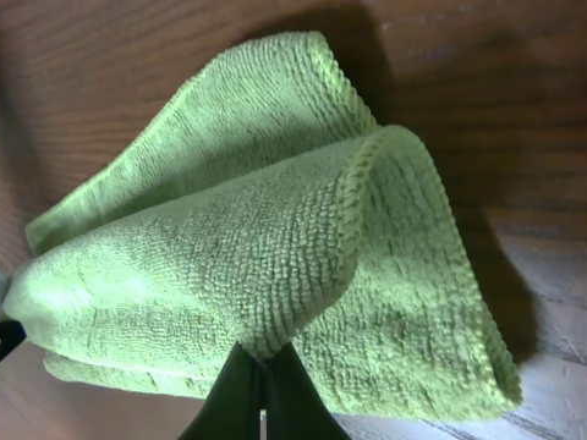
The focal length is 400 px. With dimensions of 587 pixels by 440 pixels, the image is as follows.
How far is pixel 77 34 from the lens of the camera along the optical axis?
0.196m

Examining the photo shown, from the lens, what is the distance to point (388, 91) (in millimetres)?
112

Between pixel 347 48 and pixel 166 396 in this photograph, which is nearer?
pixel 347 48

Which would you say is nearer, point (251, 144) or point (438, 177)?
point (438, 177)

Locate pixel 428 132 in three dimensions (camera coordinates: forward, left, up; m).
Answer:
(0.109, -0.036, 0.023)

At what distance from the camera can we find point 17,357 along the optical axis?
1.456ft

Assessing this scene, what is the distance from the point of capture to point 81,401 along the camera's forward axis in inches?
13.35

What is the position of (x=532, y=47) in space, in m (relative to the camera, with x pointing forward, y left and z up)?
(0.091, -0.052, 0.038)

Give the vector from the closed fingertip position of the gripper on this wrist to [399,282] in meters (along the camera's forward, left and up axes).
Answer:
(0.016, -0.037, 0.017)

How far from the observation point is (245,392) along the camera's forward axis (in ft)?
0.214

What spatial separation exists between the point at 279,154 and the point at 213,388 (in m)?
0.080

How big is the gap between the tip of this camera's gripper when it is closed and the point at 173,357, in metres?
0.080

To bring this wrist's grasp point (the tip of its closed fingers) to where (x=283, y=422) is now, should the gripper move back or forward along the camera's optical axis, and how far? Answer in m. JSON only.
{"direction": "back", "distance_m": 0.037}

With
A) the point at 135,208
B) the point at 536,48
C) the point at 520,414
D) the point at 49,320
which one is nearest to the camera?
the point at 536,48

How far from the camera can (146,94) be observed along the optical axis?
0.175 meters

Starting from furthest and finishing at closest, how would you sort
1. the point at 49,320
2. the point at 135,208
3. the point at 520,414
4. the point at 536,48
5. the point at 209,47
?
the point at 49,320, the point at 135,208, the point at 209,47, the point at 520,414, the point at 536,48

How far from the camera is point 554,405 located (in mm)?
108

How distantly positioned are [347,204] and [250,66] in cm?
6.1

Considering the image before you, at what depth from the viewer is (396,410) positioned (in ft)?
0.386

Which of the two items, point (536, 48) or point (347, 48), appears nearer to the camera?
point (536, 48)

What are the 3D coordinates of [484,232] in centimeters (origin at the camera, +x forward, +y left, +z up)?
(10.7, -4.9, -0.3)

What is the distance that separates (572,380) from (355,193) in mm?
74

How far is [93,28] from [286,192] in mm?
158

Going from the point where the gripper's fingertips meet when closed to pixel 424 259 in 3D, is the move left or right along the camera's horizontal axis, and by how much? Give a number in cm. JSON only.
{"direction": "right", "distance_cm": 4.2}

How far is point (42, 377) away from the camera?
15.72 inches

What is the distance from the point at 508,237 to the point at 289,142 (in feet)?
0.215

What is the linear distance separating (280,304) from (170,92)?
11.8 cm
